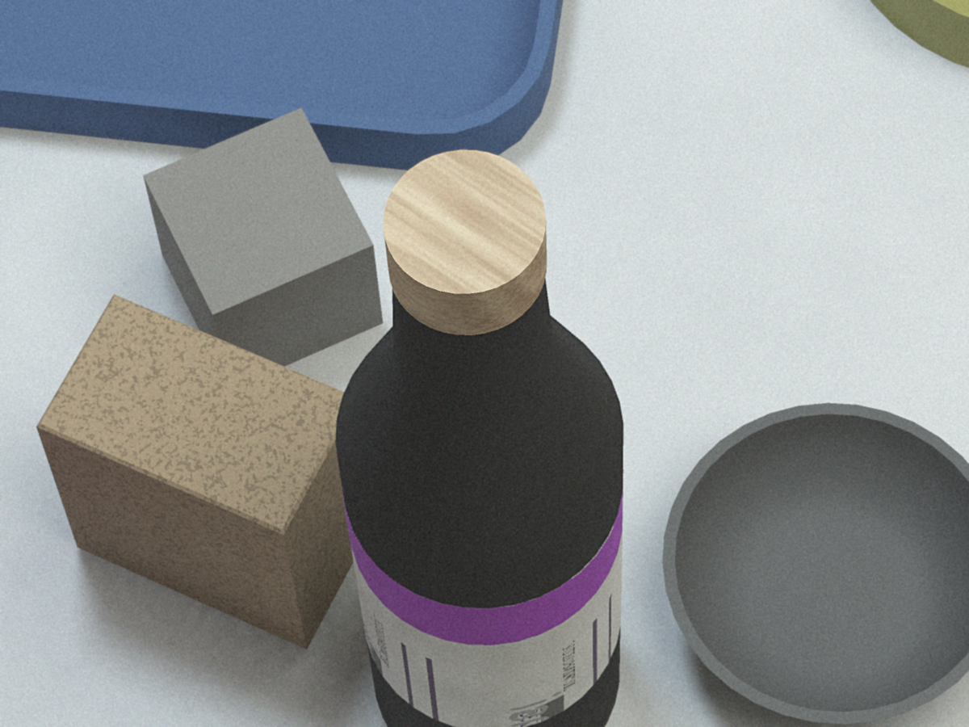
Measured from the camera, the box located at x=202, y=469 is 0.801 meters away.
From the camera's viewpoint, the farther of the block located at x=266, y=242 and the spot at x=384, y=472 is the block located at x=266, y=242.
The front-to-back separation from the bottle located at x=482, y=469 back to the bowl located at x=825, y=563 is 0.163 meters.
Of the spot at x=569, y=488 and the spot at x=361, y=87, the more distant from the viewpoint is the spot at x=361, y=87.
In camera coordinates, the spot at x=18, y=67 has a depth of 0.930 meters.
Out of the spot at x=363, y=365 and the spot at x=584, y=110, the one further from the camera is the spot at x=584, y=110.
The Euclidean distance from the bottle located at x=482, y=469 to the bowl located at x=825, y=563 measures 0.185 meters.
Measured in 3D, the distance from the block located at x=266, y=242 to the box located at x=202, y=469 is 0.080 meters.
